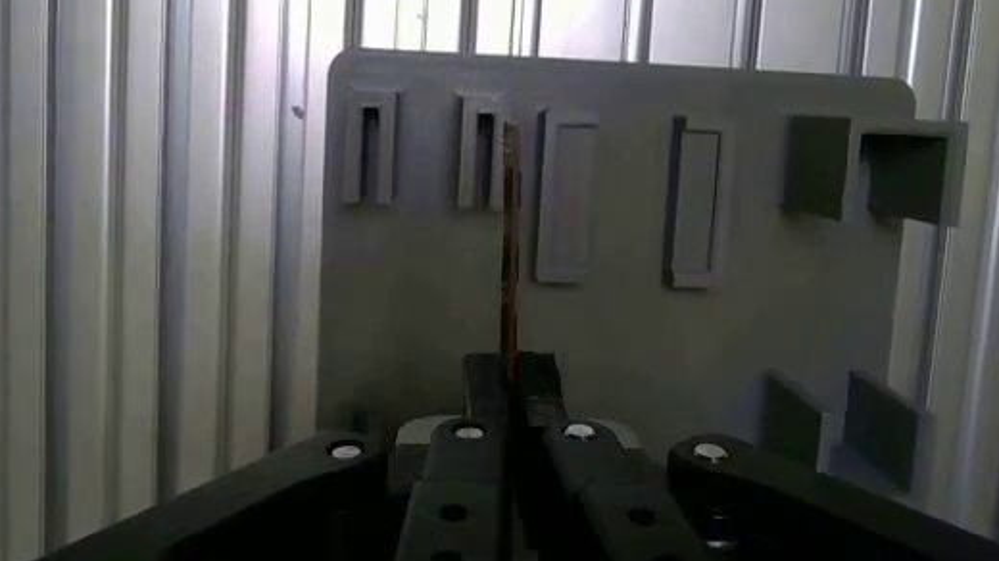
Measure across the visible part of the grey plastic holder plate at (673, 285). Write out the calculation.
True size ≈ 20.5 cm
Edge pixels: (323, 240), (896, 271)
Size in the image = √((896 − 323)² + (271 − 240)²) = 574 px
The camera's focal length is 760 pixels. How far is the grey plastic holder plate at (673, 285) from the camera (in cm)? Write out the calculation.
Distance from the camera = focal length × true size ÷ size in the image = 760 × 20.5 ÷ 574 = 27.1 cm
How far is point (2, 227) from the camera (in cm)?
26.3
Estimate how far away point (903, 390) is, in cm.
28.3
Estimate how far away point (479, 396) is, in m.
0.141
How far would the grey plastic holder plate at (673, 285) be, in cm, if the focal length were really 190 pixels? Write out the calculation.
Distance from the camera = focal length × true size ÷ size in the image = 190 × 20.5 ÷ 574 = 6.8 cm
